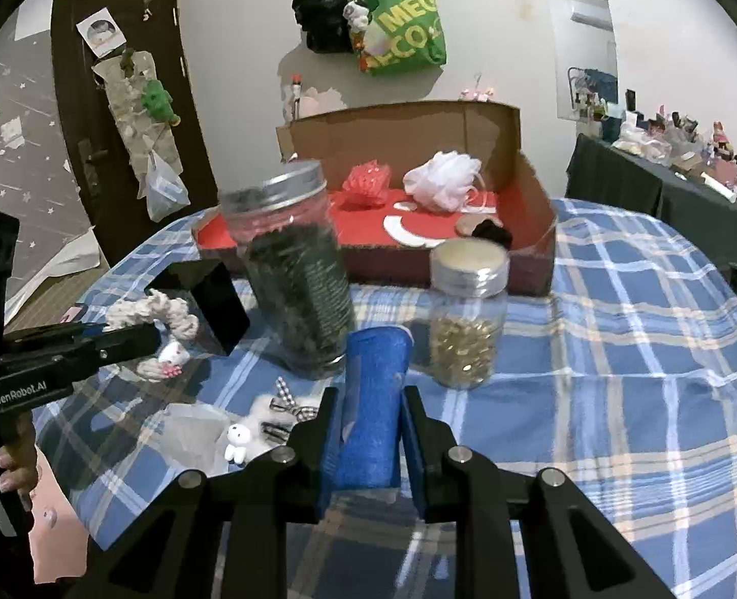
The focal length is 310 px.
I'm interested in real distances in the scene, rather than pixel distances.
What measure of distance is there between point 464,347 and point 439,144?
358mm

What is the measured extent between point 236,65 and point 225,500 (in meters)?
1.71

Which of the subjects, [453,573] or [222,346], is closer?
[453,573]

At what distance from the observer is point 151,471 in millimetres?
144

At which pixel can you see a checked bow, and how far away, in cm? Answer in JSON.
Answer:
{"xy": [261, 421], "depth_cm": 16.1}

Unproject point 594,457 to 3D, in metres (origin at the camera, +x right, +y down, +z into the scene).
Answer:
(0.120, 0.082, 0.117)

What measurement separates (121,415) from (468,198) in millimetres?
465

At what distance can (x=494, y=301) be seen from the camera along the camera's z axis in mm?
146

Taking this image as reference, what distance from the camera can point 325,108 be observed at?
119.1cm

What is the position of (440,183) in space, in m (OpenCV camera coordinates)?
(0.084, -0.138, 0.346)

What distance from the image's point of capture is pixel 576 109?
880 mm

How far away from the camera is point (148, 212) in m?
1.14

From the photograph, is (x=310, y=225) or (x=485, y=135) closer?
(x=310, y=225)

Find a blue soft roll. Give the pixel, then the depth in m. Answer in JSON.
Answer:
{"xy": [374, 396], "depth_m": 0.112}

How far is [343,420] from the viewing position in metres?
0.11

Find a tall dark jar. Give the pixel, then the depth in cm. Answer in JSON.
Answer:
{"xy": [291, 279], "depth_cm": 15.5}

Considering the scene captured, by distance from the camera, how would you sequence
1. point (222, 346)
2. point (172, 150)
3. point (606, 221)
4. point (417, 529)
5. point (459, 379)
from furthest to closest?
1. point (172, 150)
2. point (606, 221)
3. point (222, 346)
4. point (459, 379)
5. point (417, 529)

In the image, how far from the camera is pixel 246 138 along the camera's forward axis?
4.479 feet

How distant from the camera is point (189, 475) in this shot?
6.3cm

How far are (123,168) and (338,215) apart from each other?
1.26 m
